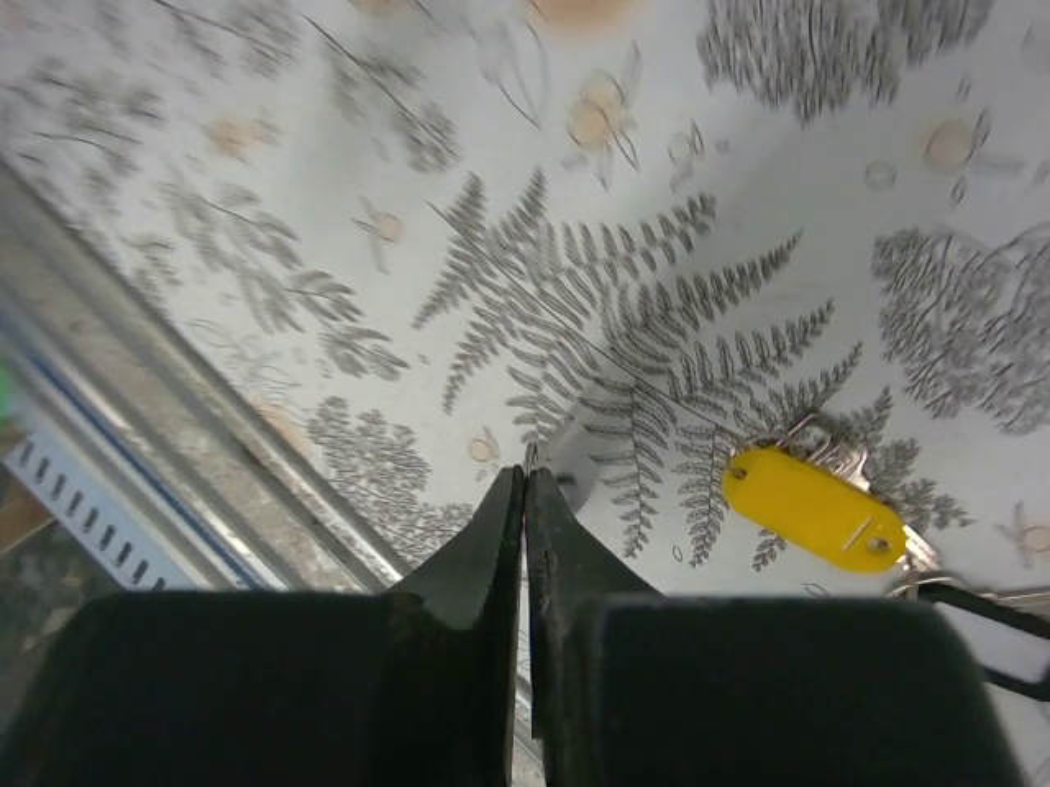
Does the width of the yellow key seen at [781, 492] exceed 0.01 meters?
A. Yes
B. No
A
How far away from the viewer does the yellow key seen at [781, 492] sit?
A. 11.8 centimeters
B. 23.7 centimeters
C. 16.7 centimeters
C
